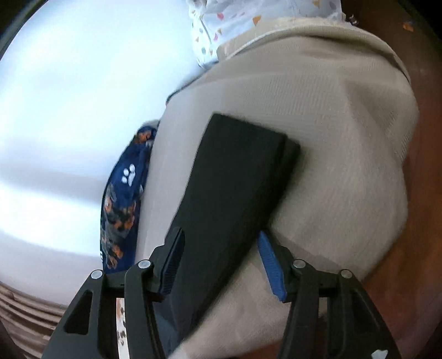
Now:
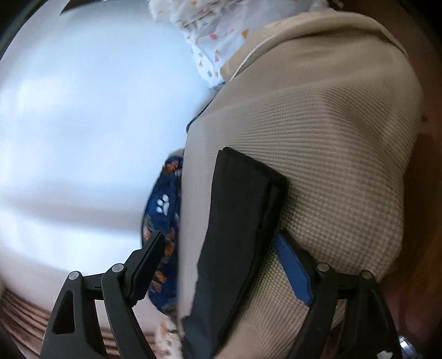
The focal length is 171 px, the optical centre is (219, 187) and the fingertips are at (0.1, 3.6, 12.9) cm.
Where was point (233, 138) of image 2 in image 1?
[227, 107]
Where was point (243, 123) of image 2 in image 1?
[242, 95]
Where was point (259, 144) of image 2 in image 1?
[260, 115]
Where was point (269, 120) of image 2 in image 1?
[275, 94]
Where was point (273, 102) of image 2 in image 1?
[283, 80]
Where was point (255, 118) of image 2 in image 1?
[258, 91]
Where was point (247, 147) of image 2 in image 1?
[244, 116]
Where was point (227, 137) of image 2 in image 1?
[219, 107]
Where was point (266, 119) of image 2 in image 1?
[272, 93]
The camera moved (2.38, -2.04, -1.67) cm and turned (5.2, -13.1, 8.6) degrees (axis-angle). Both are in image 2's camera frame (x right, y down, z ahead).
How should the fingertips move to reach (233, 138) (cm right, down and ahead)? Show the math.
Match in image 1: (227, 107)
Lens distortion: small
Without the rotation = (227, 107) rotated by (-5.2, 13.1, -8.6) degrees = (255, 120)
Disparity in x = 255 - 233 = 22 px
Pixels from centre = 255 - 219 = 36 px
Depth = (focal length * move right - pixels from centre * move ahead) / disparity = (171 * 2.38 - 36 * (-1.67)) / 22 = (406.98 - (-60.12)) / 22 = 467.1 / 22 = 21.2 cm
Right of the camera ≈ 1.8 cm
Down from the camera ≈ -6.3 cm
From the fingertips = (right, down, depth) - fingertips = (1.8, -6.3, 21.2) - (0.1, 3.6, 12.9) = (1.7, -9.9, 8.3) cm
Between the fingers? no
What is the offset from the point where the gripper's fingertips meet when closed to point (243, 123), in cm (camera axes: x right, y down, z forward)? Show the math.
Match in image 1: (242, 95)
Lens distortion: noticeable, but triangulation still works here
Without the rotation = (242, 95) rotated by (-5.2, 13.1, -8.6) degrees = (268, 105)
Disparity in x = 268 - 243 = 25 px
Pixels from centre = 268 - 219 = 49 px
Depth = (focal length * move right - pixels from centre * move ahead) / disparity = (171 * 2.38 - 49 * (-1.67)) / 25 = (406.98 - (-81.83)) / 25 = 488.81 / 25 = 19.6 cm
Right of the camera ≈ 2.9 cm
Down from the camera ≈ -7.8 cm
From the fingertips = (right, down, depth) - fingertips = (2.9, -7.8, 19.6) - (0.1, 3.6, 12.9) = (2.8, -11.4, 6.7) cm
Between the fingers? no
